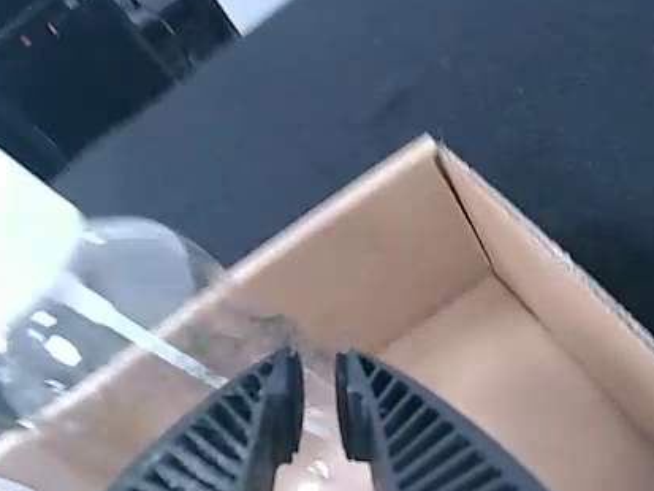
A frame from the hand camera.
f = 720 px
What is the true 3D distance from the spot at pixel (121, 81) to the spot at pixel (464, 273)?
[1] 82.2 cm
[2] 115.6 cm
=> 2
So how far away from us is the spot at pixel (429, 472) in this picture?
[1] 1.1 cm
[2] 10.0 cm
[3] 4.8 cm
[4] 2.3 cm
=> 2
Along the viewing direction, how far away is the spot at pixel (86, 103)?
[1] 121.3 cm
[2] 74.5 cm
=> 1
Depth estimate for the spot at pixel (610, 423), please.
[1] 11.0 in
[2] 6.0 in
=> 2
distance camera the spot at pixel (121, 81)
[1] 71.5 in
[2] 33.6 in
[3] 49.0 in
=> 3
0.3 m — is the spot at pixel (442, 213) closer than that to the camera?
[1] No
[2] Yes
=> 2
